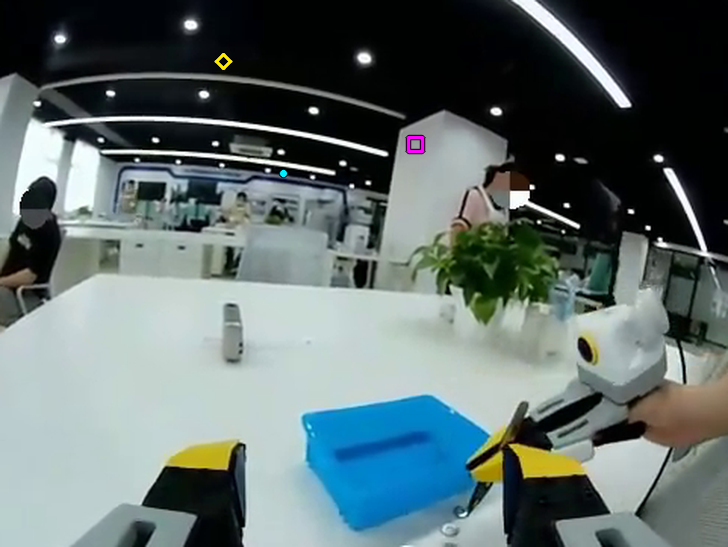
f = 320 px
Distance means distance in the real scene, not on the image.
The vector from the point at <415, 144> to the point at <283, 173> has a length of 8.4ft.
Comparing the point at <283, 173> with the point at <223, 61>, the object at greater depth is the point at <283, 173>.
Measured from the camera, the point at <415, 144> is 11.8ft away.
